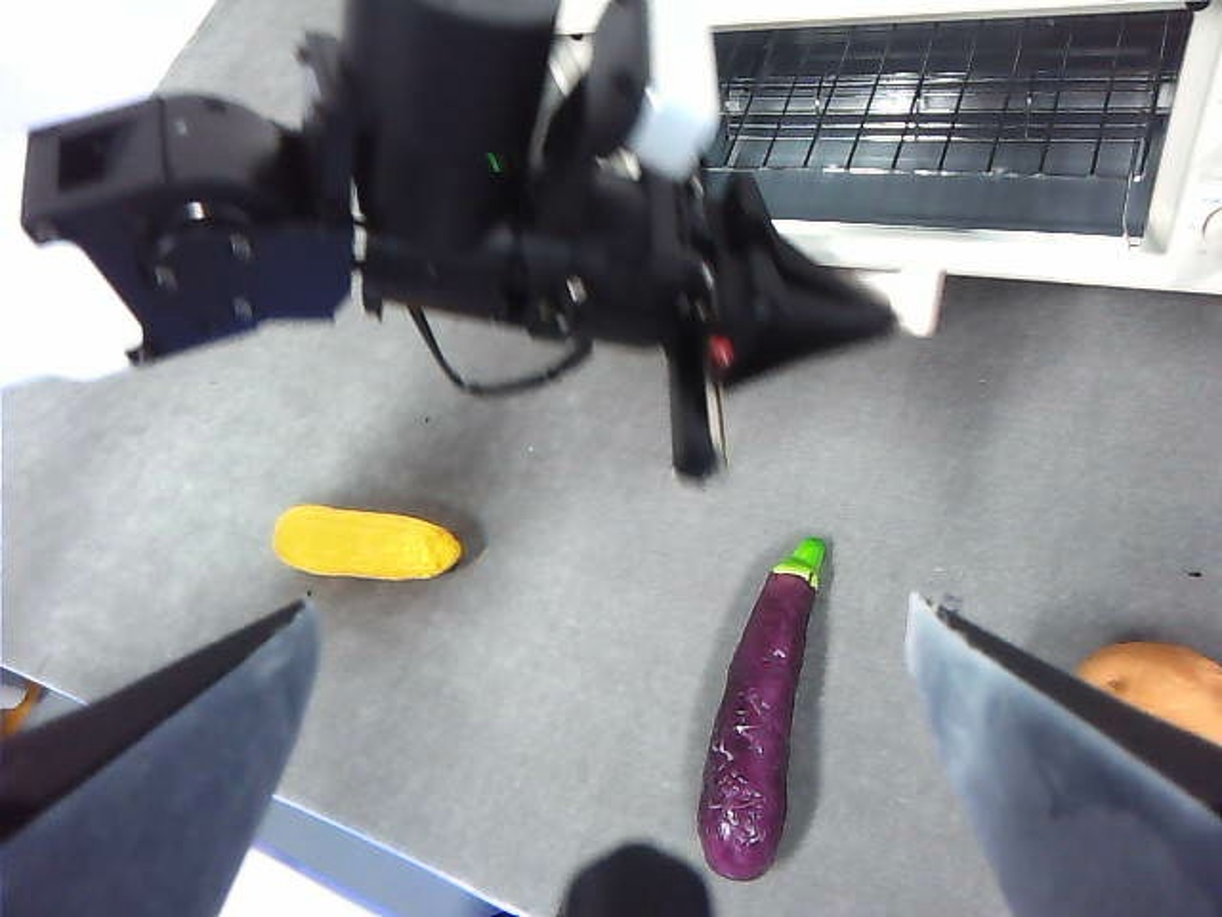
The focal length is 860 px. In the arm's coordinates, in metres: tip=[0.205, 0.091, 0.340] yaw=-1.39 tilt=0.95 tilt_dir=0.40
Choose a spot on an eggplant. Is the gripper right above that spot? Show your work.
Eggplant: pixel (739, 816)
Going straight down, the gripper lands at: (823, 865)
Error right in the image ≈ -0.032 m
Error up in the image ≈ 0.016 m
Image right, in the arm's axes = (cos(yaw), sin(yaw)) = (cos(-1.39), sin(-1.39)) = (0.180, -0.984)
Image up, in the arm's axes = (-sin(yaw), cos(yaw)) = (0.984, 0.180)
Move = error right × image right + error up × image up = -0.032 × (0.180, -0.984) + 0.016 × (0.984, 0.180) = (0.010, 0.034) m
New position = tip + move = (0.205, 0.091) + (0.010, 0.034) = (0.215, 0.125) m
Length of the move = √(0.010² + 0.034²) = 0.035 m
Lined up (within 0.02 m)? 0.035 ≥ 0.02, so no
